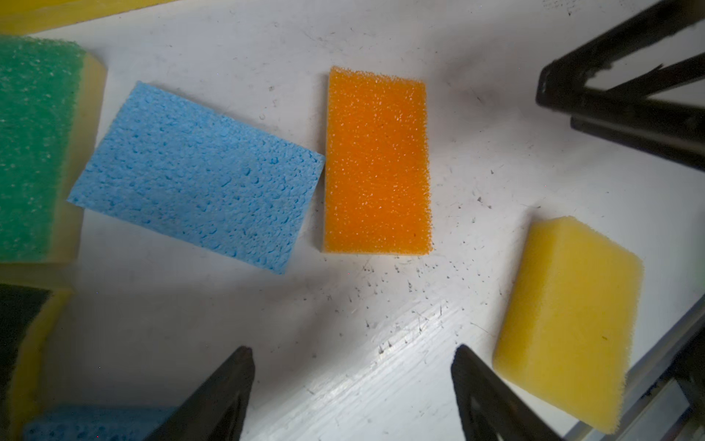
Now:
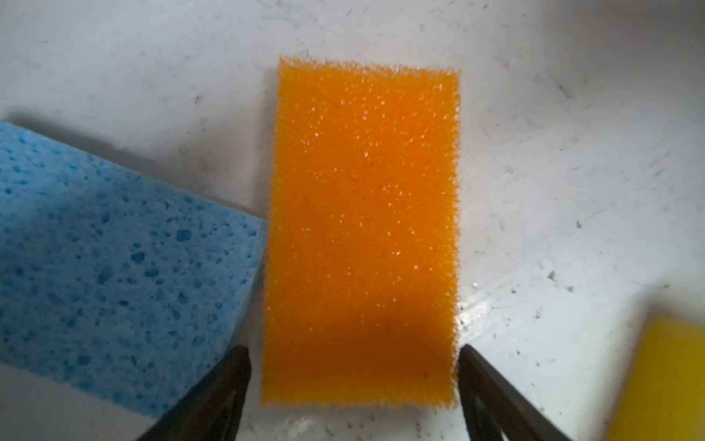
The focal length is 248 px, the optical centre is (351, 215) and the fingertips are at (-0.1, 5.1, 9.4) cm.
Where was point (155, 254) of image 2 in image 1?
[256, 170]
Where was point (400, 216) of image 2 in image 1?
[399, 155]
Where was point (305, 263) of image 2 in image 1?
[347, 179]
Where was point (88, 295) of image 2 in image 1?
[214, 192]
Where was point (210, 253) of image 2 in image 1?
[290, 171]
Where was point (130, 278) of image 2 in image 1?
[241, 183]
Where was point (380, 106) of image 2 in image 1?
[385, 96]
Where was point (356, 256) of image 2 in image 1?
[376, 175]
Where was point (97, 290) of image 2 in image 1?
[220, 190]
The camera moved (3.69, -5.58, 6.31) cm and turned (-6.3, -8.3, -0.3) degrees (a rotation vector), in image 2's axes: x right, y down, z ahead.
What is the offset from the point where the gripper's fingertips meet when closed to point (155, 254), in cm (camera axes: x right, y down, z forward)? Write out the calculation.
In image 1: (256, 170)
Lens distortion: small
Without the rotation = (256, 170) rotated by (6.3, 8.3, 0.3) degrees = (294, 143)
Shift in x = 294 − 155 = 139 px
Pixels from centre = 294 − 351 = -57 px
Depth = (focal length × move right − pixels from centre × move ahead) / shift = (248 × 3.69 − (-57) × 6.31) / 139 = (915.12 − (-359.67)) / 139 = 1274.79 / 139 = 9.2 cm
Right of the camera = (x − centre x) × depth / focal length = (155 − 351) × 9.2 / 248 = -7.3 cm
Down from the camera = (y − centre y) × depth / focal length = (254 − 215) × 9.2 / 248 = 1.4 cm
From the fingertips = (right, down, depth) − fingertips = (-7.3, 1.4, 9.2) − (-0.1, 5.1, 9.4) = (-7.2, -3.7, -0.2) cm
Between the fingers? no
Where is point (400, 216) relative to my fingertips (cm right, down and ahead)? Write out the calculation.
In image 1: (399, 155)
Lens distortion: small, but non-square pixels can throw off triangulation
Estimated depth ≈ 9.3 cm
Right of the camera = (x − centre x) × depth / focal length = (400 − 351) × 9.3 / 248 = 1.8 cm
Down from the camera = (y − centre y) × depth / focal length = (216 − 215) × 9.3 / 248 = 0.0 cm
From the fingertips = (right, down, depth) − fingertips = (1.8, 0.0, 9.3) − (-0.1, 5.1, 9.4) = (1.9, -5.1, -0.1) cm
Between the fingers? no
